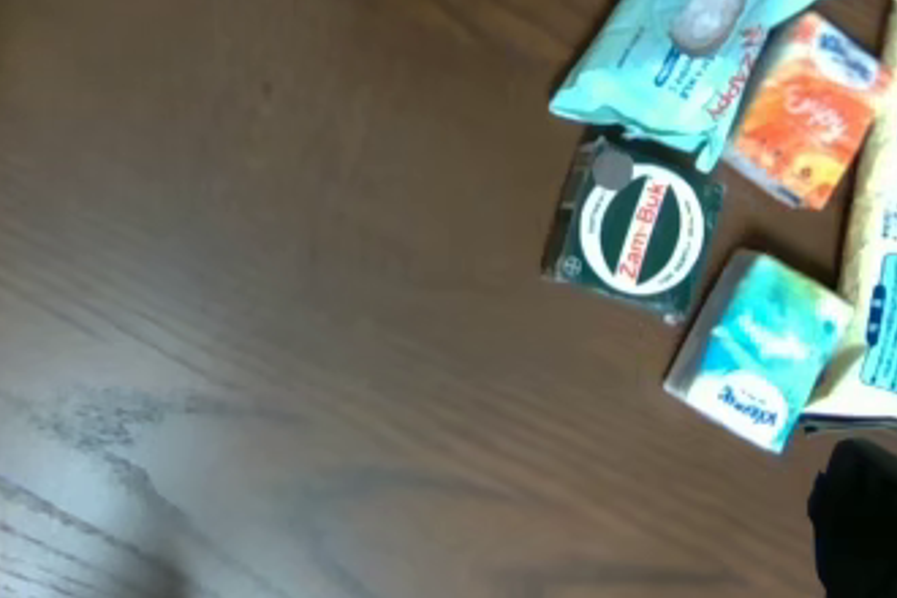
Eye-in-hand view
Would the small orange packet be too wide to fit between fingers spread 0.1 metres apart?
Answer:
No.
Does the small orange packet need to be pushed right or left to be horizontally centred in the photo?
Answer:
Left.
